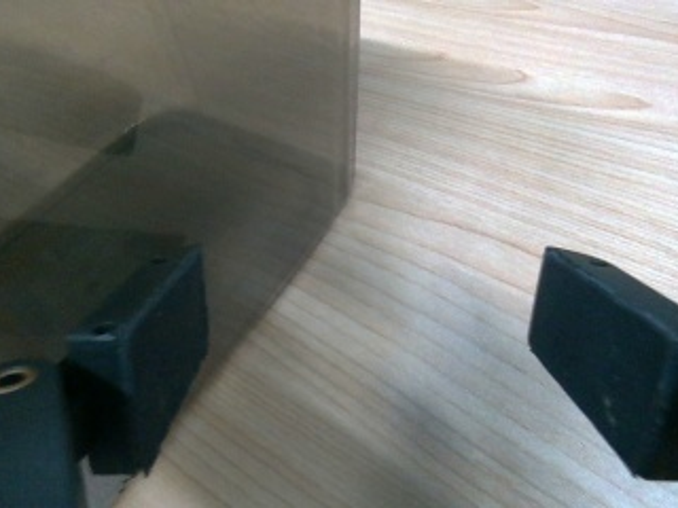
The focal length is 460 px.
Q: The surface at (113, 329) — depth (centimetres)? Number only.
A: 6.3
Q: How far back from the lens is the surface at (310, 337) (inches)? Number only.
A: 5.9
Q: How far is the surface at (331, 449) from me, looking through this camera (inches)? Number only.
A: 5.1
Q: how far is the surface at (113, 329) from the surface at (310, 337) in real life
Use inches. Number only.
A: 3.6
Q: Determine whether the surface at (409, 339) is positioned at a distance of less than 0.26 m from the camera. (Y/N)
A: Y
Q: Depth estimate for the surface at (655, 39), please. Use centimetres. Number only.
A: 22.5
